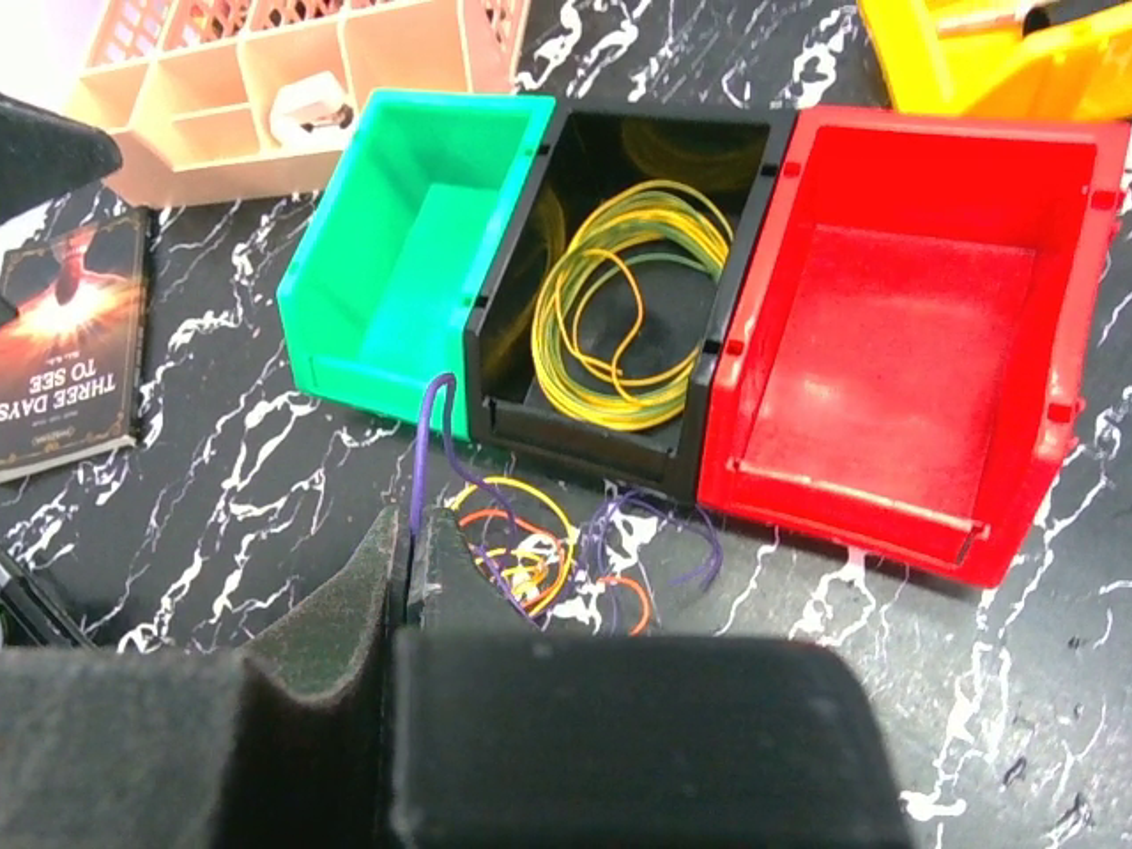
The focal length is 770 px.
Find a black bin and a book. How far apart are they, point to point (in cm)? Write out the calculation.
Black bin: at (618, 145), depth ≈ 40.4 cm
Book: at (61, 361), depth ≈ 59.3 cm
Difference across the image ≈ 40.4 cm
Depth difference = 59.3 − 40.4 = 18.9 cm
Total distance = √(difference across the image² + depth difference²) = √(40.4² + 18.9²) = 44.6 cm
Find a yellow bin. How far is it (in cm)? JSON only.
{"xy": [1108, 66], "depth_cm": 32.6}
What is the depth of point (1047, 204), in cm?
32.6
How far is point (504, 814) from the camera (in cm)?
2.9
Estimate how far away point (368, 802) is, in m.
0.070
